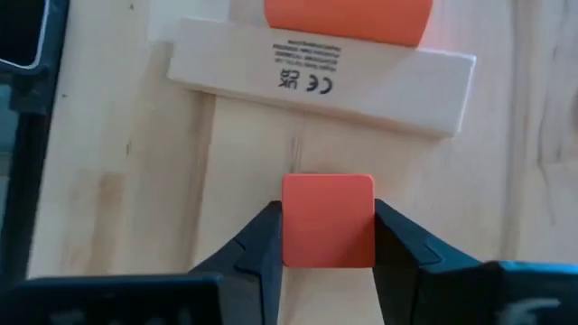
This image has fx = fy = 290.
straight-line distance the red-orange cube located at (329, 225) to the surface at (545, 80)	10.4 cm
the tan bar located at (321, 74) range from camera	11.9 cm
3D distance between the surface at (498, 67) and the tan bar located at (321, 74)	7.2 cm
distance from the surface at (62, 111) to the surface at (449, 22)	19.9 cm
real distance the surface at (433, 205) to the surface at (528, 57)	7.0 cm
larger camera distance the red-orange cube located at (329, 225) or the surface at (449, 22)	The surface at (449, 22)
